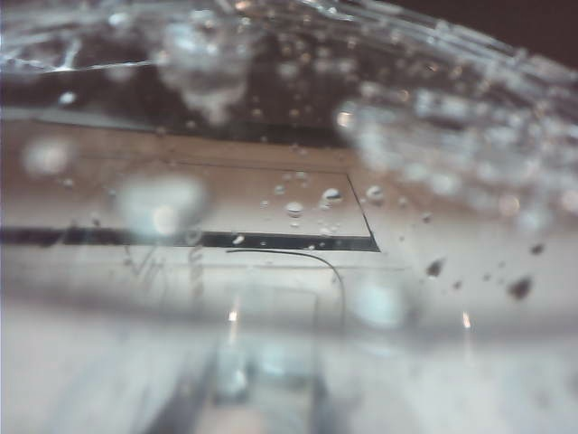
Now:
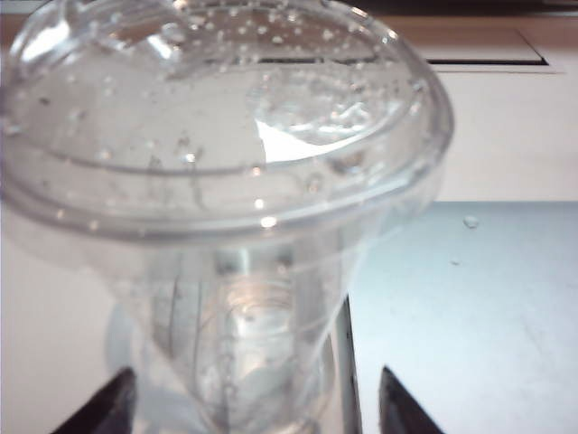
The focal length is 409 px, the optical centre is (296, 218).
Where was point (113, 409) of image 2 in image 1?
on the gripper
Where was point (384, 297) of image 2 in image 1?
out of view
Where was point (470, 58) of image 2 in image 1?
[263, 231]
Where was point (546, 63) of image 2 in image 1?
[376, 246]
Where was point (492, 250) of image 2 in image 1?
out of view
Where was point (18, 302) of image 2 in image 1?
out of view
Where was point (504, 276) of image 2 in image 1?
out of view
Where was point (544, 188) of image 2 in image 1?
out of view
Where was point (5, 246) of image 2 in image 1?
out of view
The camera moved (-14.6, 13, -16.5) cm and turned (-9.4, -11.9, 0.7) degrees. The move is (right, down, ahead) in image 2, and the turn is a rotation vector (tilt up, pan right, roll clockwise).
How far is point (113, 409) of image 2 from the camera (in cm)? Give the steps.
Match in image 1: it moves with the camera, so can't triangulate
Depth by eye ≈ 8.4 cm
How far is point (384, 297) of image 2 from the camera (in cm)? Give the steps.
Match in image 1: out of view, so can't triangulate
Depth by eye ≈ 19.6 cm
